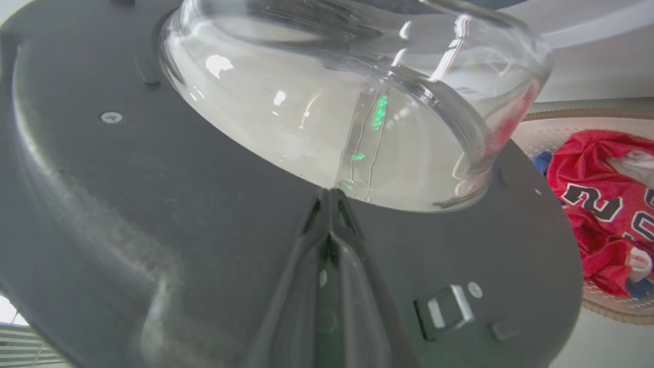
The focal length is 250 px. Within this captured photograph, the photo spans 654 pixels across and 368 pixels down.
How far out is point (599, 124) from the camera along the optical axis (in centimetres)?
33.6

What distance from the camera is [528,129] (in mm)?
427

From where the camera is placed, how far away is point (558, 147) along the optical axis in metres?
0.438

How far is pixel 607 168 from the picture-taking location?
1.131 ft

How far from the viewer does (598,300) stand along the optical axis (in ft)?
0.922

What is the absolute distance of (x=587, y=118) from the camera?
0.334m

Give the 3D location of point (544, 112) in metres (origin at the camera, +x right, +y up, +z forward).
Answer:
(0.338, 0.104, 0.375)

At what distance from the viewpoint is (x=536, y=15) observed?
28.0 cm

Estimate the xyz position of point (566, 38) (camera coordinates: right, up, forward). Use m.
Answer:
(0.286, 0.168, 0.283)

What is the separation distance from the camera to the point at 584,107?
327mm

